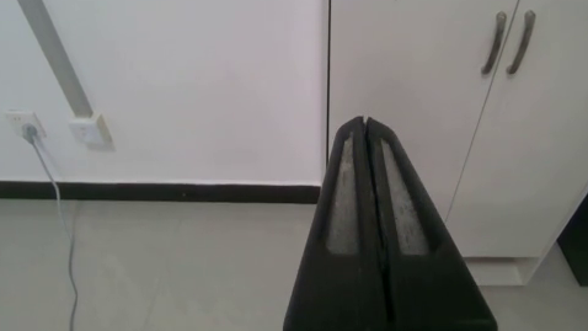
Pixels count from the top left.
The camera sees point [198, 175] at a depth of 43.5 inches.
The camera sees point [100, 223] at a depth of 44.9 inches.
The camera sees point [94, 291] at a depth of 39.7 inches.
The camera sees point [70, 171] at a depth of 44.3 inches.
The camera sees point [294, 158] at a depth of 41.0 inches.
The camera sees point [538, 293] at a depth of 37.0 inches.
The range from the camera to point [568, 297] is 36.5 inches.
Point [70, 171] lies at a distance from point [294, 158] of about 23.5 inches.
